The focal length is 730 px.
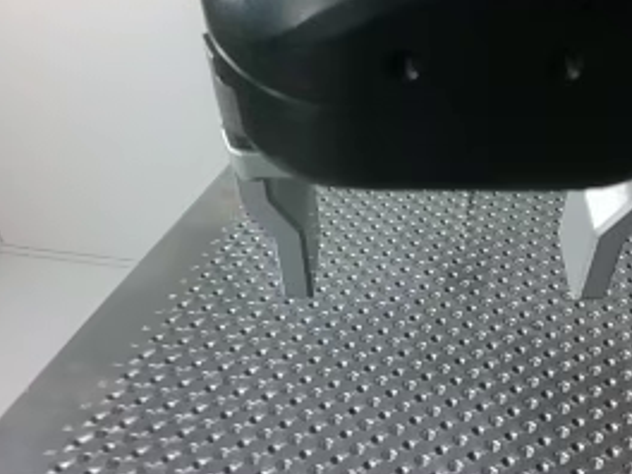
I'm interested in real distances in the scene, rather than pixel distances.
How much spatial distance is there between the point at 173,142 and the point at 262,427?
4.026 ft

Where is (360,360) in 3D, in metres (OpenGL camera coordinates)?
(0.031, -0.086, -0.507)

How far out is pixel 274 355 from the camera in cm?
52.0

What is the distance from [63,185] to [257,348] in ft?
4.505

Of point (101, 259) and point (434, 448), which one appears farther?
point (101, 259)

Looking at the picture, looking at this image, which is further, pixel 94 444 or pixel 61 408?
pixel 61 408

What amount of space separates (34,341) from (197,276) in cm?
118.7

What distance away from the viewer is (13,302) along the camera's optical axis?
5.871 feet

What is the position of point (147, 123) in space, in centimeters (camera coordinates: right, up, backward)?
(-35.8, 24.3, -160.5)

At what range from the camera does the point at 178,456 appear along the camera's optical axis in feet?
1.485

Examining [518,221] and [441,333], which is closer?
[441,333]

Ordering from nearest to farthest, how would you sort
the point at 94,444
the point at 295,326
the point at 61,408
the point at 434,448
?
the point at 434,448 < the point at 94,444 < the point at 61,408 < the point at 295,326

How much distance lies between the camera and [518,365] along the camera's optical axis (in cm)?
48.9

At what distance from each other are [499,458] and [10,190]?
1.652 meters

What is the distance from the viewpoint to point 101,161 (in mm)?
1701

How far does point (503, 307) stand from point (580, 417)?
0.384 ft

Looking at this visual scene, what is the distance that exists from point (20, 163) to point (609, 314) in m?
1.559

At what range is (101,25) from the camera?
4.935ft

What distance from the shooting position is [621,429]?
433 millimetres

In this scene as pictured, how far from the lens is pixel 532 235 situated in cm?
62.0

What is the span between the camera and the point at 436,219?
65.8 centimetres

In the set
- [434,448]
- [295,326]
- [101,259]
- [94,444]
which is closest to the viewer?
[434,448]

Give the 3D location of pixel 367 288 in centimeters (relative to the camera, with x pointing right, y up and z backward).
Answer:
(4.1, -4.1, -57.8)
